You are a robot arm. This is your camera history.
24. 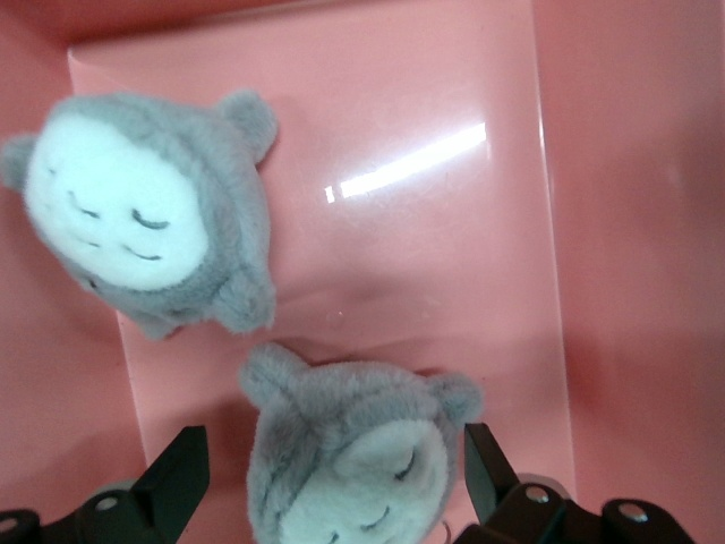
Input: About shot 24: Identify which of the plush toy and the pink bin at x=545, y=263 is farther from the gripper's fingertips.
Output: pink bin
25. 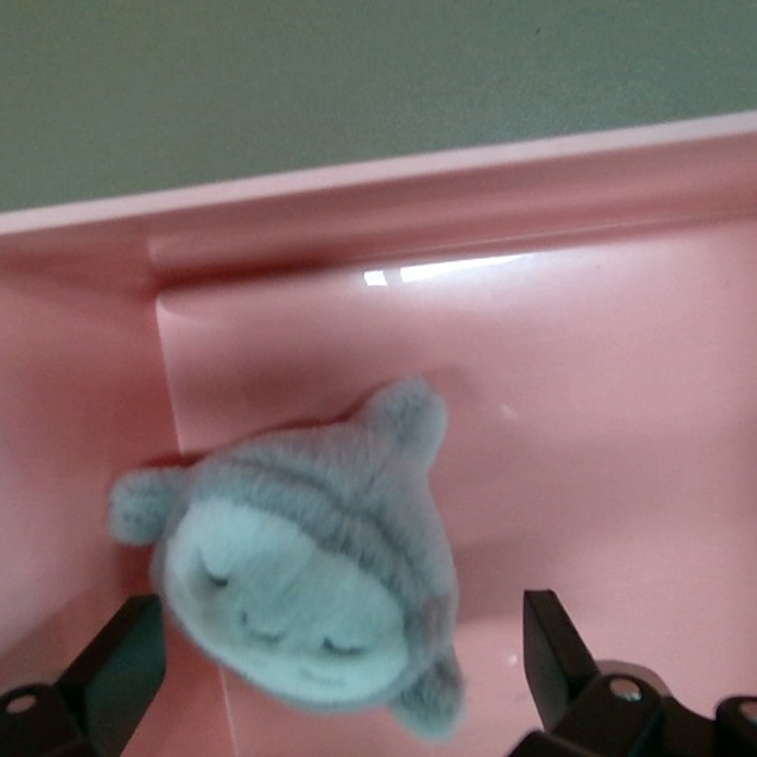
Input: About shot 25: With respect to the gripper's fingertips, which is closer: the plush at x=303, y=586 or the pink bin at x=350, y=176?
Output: plush
